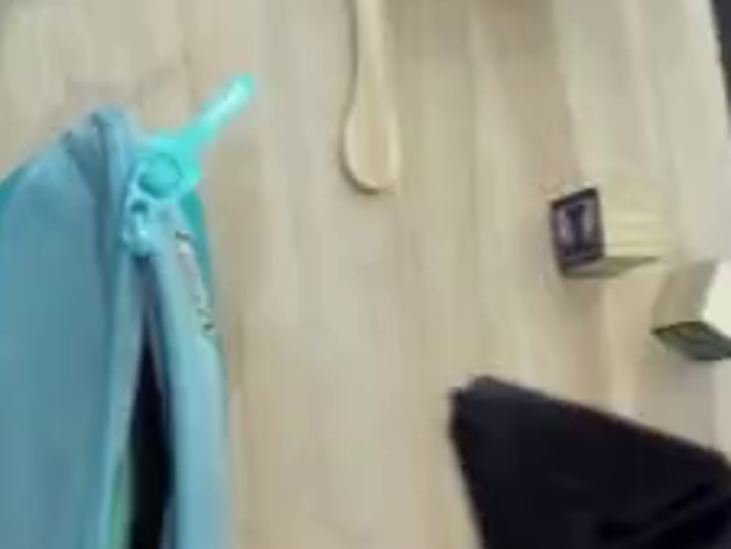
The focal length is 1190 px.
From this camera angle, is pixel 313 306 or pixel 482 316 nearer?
pixel 313 306

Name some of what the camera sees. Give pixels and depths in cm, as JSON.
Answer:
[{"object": "pouch", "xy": [56, 443], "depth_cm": 31.5}]

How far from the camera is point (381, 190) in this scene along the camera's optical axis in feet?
1.528

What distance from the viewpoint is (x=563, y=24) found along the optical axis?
52.7cm

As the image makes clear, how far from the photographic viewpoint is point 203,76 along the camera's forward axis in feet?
1.447

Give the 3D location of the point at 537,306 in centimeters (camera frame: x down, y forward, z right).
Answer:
(1.4, 49.3, 6.7)

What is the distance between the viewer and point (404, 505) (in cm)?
44.8

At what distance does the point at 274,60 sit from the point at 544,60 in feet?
0.410

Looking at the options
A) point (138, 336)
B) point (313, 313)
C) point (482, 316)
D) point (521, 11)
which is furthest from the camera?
point (521, 11)

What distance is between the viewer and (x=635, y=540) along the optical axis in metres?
0.150

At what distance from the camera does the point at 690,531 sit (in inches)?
5.90

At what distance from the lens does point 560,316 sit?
498mm

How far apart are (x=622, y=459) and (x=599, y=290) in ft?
1.142

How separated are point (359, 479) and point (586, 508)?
0.943ft

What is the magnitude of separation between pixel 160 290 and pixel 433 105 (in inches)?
8.07

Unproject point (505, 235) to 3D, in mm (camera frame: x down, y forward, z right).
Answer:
(-15, 492, 54)

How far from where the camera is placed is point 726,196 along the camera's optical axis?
1.812 feet

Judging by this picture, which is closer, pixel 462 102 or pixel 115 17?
pixel 115 17
